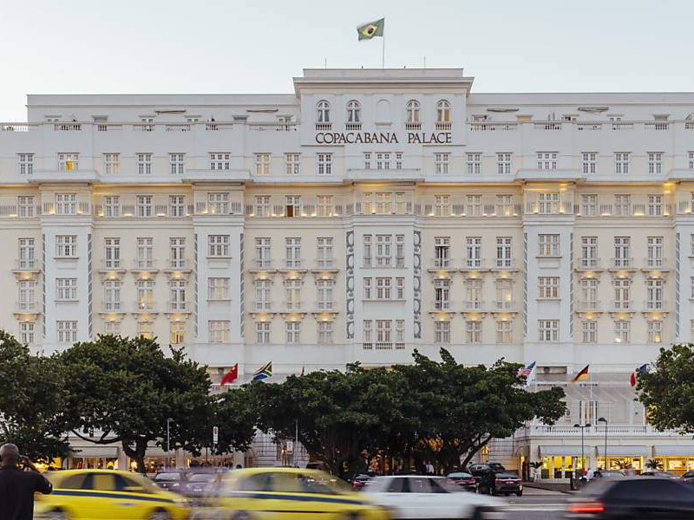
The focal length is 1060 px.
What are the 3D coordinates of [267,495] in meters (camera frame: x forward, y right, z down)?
(24.98, -1.87, 5.54)

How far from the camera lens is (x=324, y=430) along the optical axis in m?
67.0

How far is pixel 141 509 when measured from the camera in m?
26.4

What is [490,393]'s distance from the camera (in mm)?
67645

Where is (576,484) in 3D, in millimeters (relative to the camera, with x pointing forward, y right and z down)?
(69466, 15101, 14819)

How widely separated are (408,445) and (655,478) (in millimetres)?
46472

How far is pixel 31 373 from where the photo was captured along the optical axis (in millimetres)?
55458

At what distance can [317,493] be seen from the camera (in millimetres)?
24971

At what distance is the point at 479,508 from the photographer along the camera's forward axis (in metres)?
28.3

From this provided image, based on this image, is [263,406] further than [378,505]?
Yes

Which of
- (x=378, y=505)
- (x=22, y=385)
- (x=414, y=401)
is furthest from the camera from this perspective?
(x=414, y=401)

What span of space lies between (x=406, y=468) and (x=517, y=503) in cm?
2533

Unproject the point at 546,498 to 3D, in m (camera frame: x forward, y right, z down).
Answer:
(52.41, 9.88, 11.86)

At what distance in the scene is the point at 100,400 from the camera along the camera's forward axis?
6745cm

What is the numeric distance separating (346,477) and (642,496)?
45345mm

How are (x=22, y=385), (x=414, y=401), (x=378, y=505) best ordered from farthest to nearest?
(x=414, y=401) → (x=22, y=385) → (x=378, y=505)

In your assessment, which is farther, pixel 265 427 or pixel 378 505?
pixel 265 427

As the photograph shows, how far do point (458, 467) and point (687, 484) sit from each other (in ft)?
152

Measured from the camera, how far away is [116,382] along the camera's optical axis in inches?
2677

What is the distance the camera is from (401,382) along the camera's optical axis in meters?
67.5

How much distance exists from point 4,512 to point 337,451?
178ft

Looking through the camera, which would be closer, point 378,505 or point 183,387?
point 378,505

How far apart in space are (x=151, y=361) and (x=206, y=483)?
2911 cm
